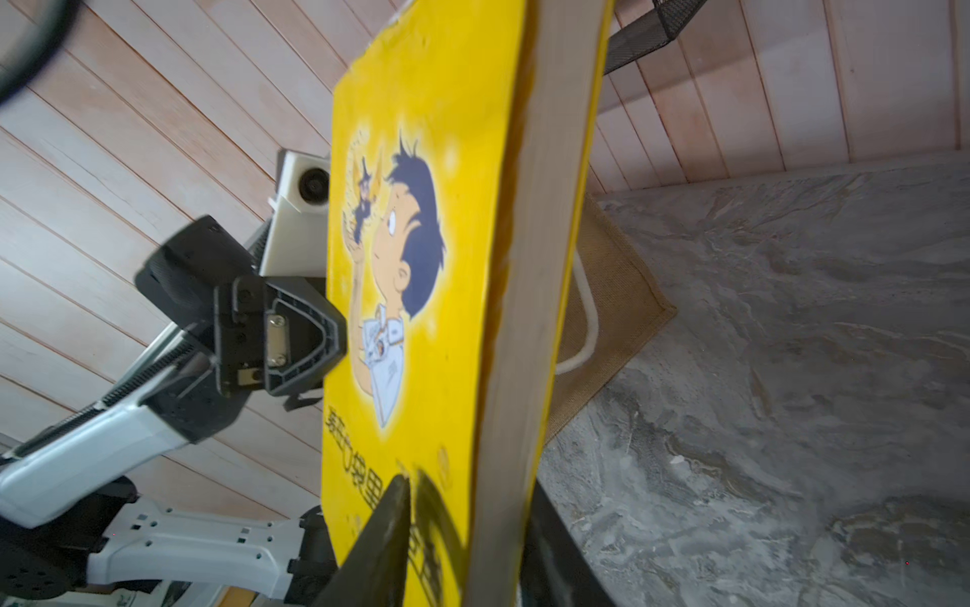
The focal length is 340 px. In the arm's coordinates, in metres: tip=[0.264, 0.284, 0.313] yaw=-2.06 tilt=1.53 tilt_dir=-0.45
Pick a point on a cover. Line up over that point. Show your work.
Cover: pixel (420, 264)
Spot straight below the gripper: (468, 492)
Offset right in the image ≈ 0.021 m, ignoring height (the point only appears left of the landing spot because of the viewpoint)
Offset up in the image ≈ 0.034 m
Image right, in the arm's axes = (cos(yaw), sin(yaw)) = (cos(-2.06), sin(-2.06)) = (-0.470, -0.883)
Image up, in the arm's axes = (-sin(yaw), cos(yaw)) = (0.883, -0.470)
Move = offset right × image right + offset up × image up = 0.021 × (-0.470, -0.883) + 0.034 × (0.883, -0.470) = (0.020, -0.035) m
New position = tip + move = (0.264, 0.284) + (0.020, -0.035) = (0.284, 0.249) m
Length of the move = √(0.020² + (-0.035)²) = 0.040 m
Lined up before moving (within 0.02 m)? 0.040 ≥ 0.02, so no
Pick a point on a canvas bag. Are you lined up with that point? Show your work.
Canvas bag: pixel (615, 314)
Spot straight below the gripper: (468, 492)
Offset right in the image ≈ 0.048 m
Offset up in the image ≈ 0.303 m
Image right, in the arm's axes = (cos(yaw), sin(yaw)) = (cos(-2.06), sin(-2.06)) = (-0.470, -0.883)
Image up, in the arm's axes = (-sin(yaw), cos(yaw)) = (0.883, -0.470)
Move = offset right × image right + offset up × image up = 0.048 × (-0.470, -0.883) + 0.303 × (0.883, -0.470) = (0.245, -0.185) m
New position = tip + move = (0.264, 0.284) + (0.245, -0.185) = (0.509, 0.099) m
Length of the move = √(0.245² + (-0.185)²) = 0.307 m
Lined up (within 0.02 m)? 0.307 ≥ 0.02, so no
